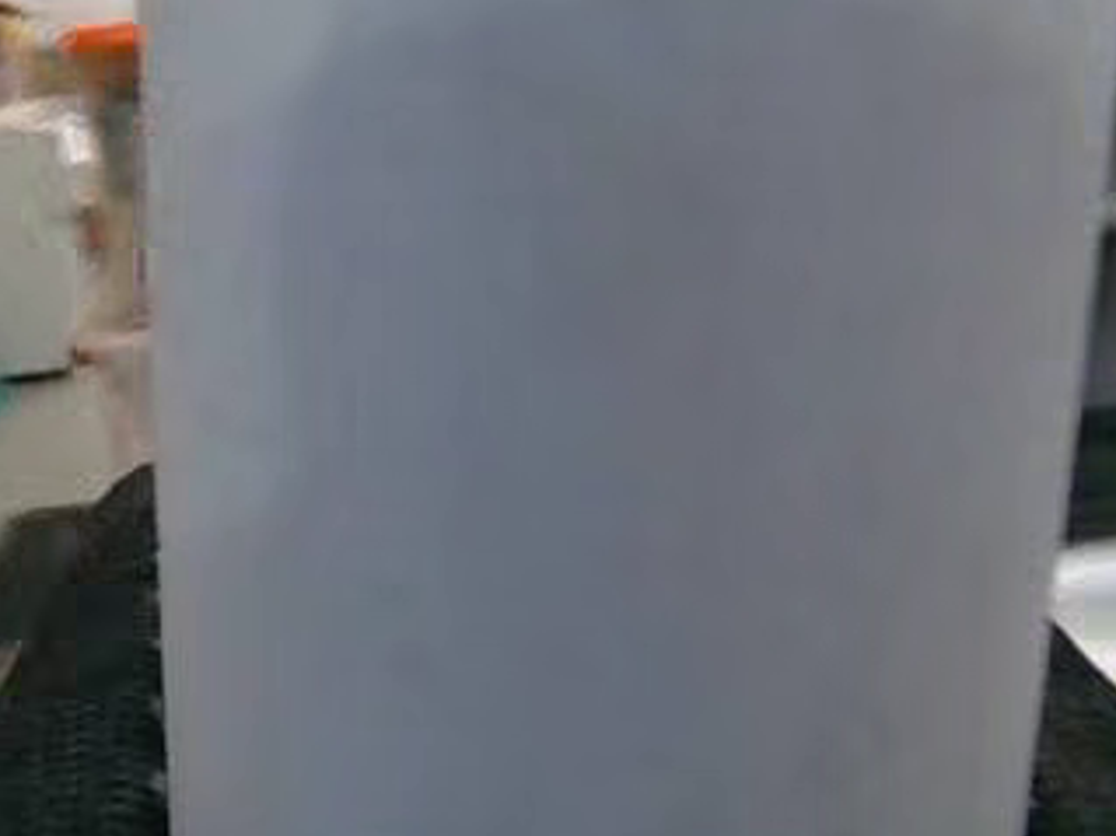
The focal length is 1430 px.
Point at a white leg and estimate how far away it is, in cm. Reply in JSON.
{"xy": [638, 456], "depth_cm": 5.4}
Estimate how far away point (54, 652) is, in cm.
7.1
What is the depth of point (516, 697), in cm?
5.3
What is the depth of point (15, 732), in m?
0.07
